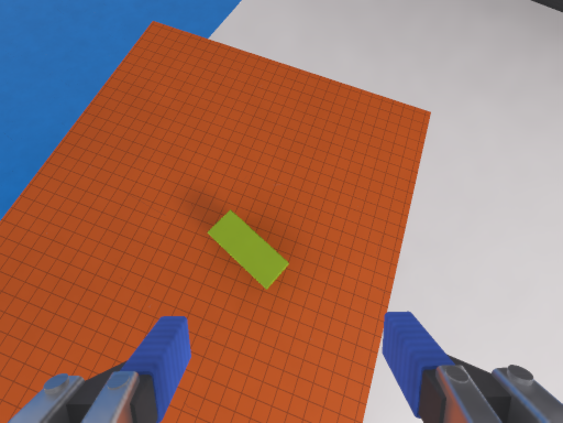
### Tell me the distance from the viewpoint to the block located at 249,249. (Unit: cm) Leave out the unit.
20.9

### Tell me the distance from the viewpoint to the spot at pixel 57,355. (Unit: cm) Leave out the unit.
21.0

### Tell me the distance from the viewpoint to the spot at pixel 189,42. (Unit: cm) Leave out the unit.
32.1

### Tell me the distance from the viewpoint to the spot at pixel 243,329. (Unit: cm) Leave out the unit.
22.3

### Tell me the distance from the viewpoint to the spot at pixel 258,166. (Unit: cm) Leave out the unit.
27.2

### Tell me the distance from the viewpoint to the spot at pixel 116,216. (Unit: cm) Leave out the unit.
24.8

